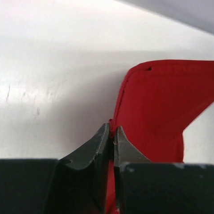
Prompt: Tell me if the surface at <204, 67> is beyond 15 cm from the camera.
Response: Yes

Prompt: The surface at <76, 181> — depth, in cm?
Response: 4.6 cm

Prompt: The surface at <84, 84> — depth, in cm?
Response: 39.5 cm

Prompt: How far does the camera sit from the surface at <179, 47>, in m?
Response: 0.523 m

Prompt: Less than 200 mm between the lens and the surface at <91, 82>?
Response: No

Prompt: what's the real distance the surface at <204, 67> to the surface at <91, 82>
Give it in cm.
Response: 24.9 cm

